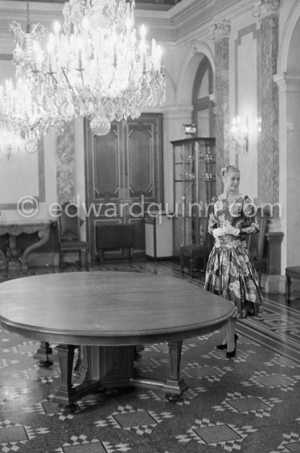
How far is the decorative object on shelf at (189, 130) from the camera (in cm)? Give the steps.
Opposite edges: (183, 130), (196, 130)
Actual span ≈ 22.2 cm
Span in pixels = 196 - 183 = 13 px
Focal length ≈ 620 px
Distance = focal length × actual span / span in pixels = 620 × 22.2 / 13 = 1058.8 cm
